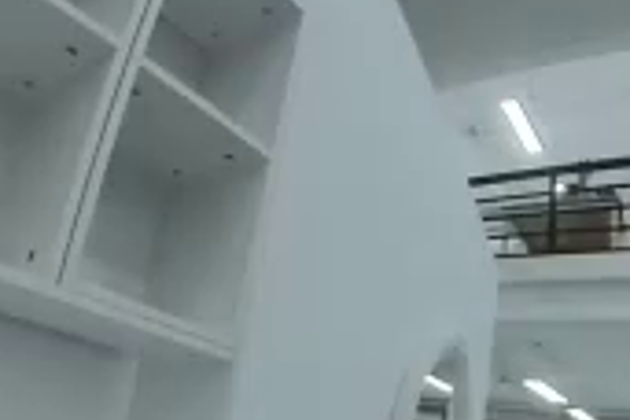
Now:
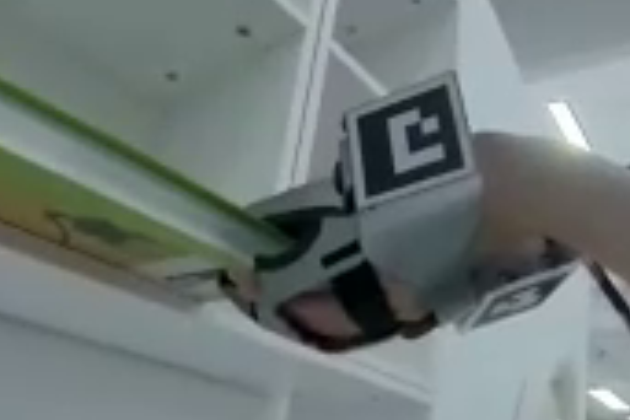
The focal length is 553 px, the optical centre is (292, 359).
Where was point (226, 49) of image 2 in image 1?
[63, 63]
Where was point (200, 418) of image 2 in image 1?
[56, 369]
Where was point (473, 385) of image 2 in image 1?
[346, 358]
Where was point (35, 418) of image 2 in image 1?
out of view
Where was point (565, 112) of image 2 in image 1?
[517, 109]
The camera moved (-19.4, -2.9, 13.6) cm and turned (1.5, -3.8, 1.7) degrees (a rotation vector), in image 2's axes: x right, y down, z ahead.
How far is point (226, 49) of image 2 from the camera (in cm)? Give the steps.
In image 1: (63, 63)
Lens distortion: too large to triangulate
Depth by eye ~ 55.0 cm
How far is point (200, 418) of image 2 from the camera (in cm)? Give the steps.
In image 1: (56, 369)
Lens distortion: too large to triangulate
Depth by eye ~ 72.3 cm
